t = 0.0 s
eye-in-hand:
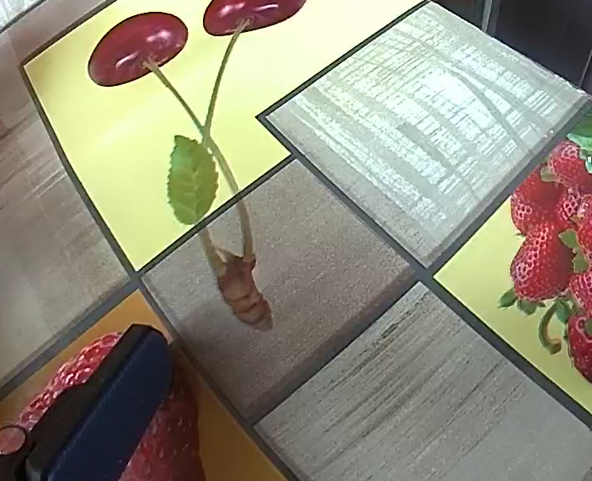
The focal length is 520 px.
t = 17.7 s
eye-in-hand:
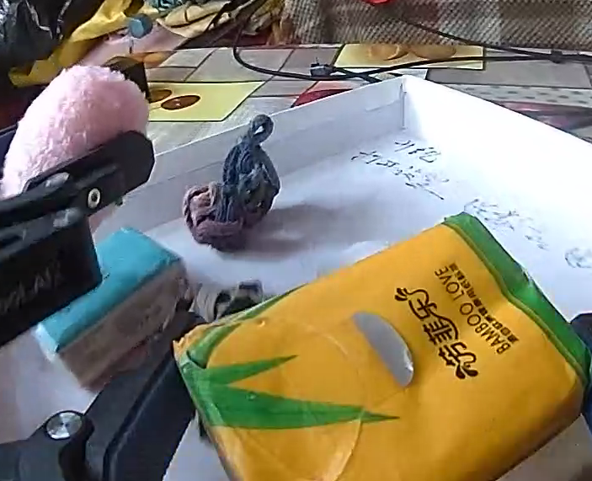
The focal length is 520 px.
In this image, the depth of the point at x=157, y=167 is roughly 28.4 centimetres.
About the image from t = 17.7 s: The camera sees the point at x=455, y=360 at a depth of 9.0 centimetres.
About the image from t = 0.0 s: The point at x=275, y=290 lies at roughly 12.1 centimetres from the camera.
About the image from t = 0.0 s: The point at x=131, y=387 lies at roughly 9.7 centimetres from the camera.
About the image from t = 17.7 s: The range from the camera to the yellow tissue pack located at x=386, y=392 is 8.7 centimetres.
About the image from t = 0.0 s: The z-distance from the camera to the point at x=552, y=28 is 38.1 centimetres.
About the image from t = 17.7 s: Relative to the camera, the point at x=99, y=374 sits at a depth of 20.2 centimetres.
